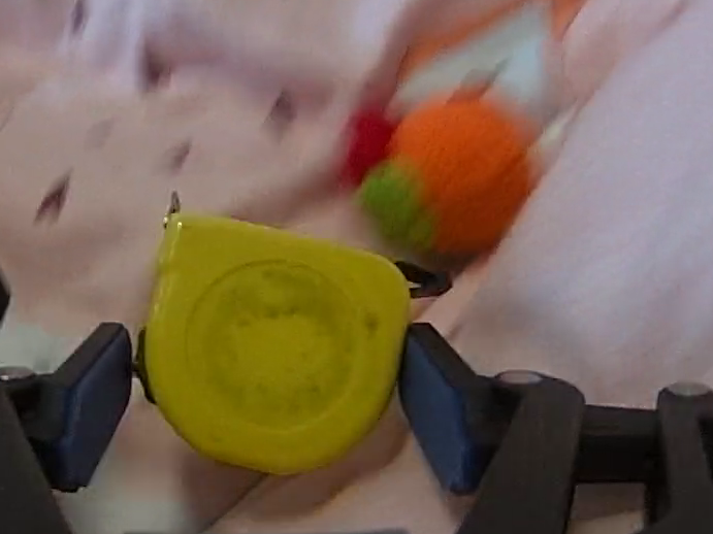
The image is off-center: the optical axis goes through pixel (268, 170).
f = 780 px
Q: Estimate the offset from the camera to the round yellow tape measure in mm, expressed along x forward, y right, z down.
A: (131, 2, 35)
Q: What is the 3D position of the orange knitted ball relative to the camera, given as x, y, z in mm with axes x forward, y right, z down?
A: (187, 48, 5)
